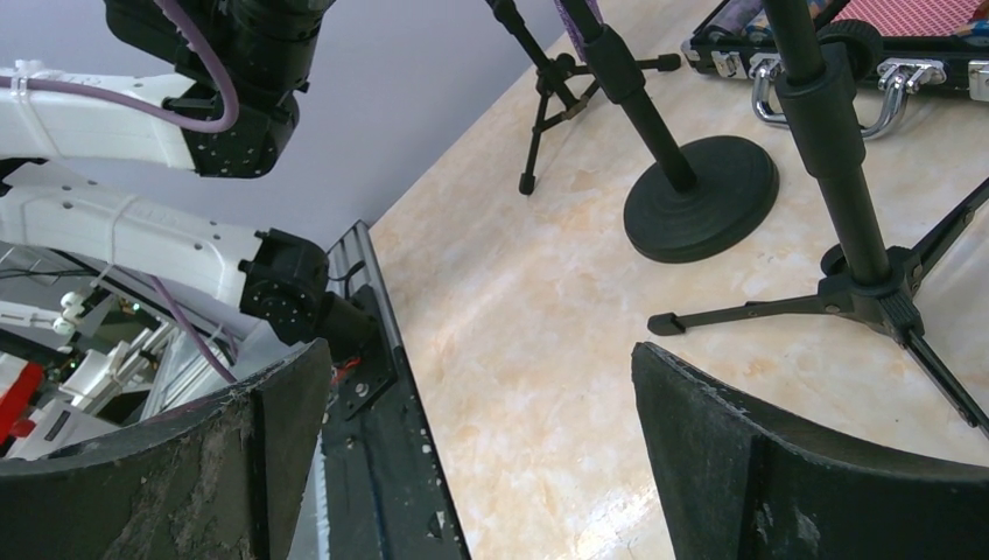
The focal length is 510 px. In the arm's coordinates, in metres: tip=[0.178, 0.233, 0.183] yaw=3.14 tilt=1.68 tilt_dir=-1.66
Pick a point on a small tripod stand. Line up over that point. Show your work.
Small tripod stand: at (558, 69)
Where the gripper would land: (702, 541)
Error right in the image ≈ 0.019 m (as if seen from straight overhead; perspective puts the point's pixel left of the landing spot)
Error up in the image ≈ 0.435 m
Image right, in the arm's axes = (cos(yaw), sin(yaw)) = (cos(3.14), sin(3.14)) = (-1.000, 0.002)
Image up, in the arm's axes = (-sin(yaw), cos(yaw)) = (-0.002, -1.000)
Move = error right × image right + error up × image up = 0.019 × (-1.000, 0.002) + 0.435 × (-0.002, -1.000) = (-0.020, -0.435) m
Target = tip + move = (0.178, 0.233) + (-0.020, -0.435) = (0.158, -0.202) m
Distance to move = √((-0.020)² + (-0.435)²) = 0.435 m
Lined up already (within 0.02 m)? 0.435 ≥ 0.02, so no
